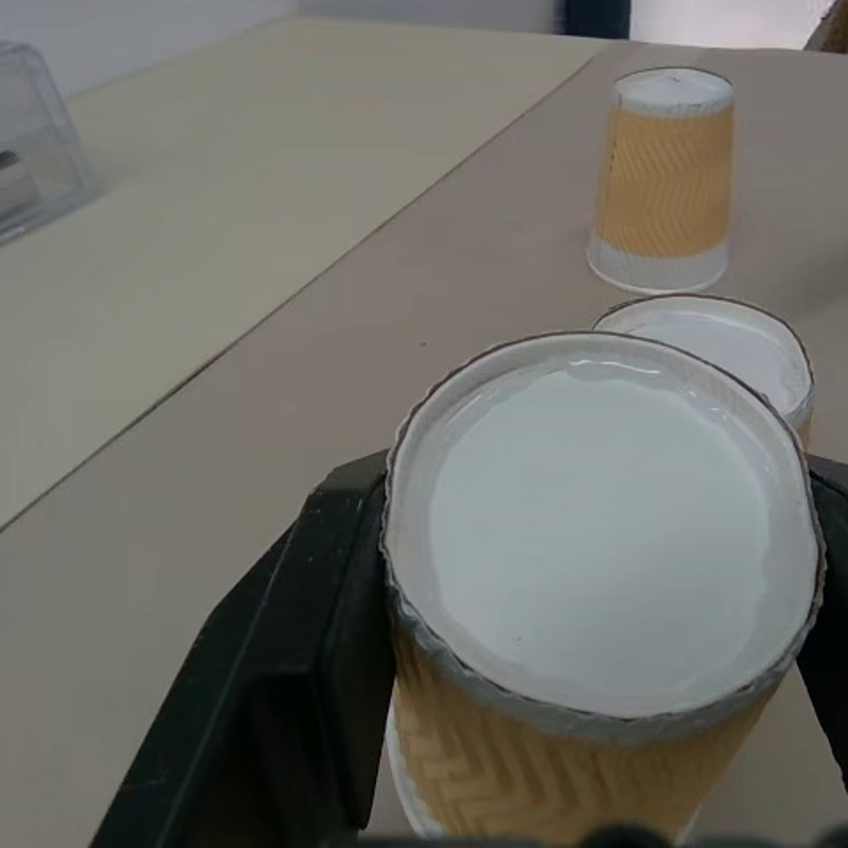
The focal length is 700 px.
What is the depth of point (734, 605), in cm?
7.3
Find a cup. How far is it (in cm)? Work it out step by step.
Position in the image: (605, 552)
Endpoints: (390, 593), (820, 581)
Apparent size = √((820 − 390)² + (593 − 581)²) = 430 px
Real size ≈ 4.5 cm
Distance = focal length × real size ÷ apparent size = 700 × 4.5 ÷ 430 = 7.3 cm
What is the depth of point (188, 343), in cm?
32.6
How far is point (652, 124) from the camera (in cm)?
30.2
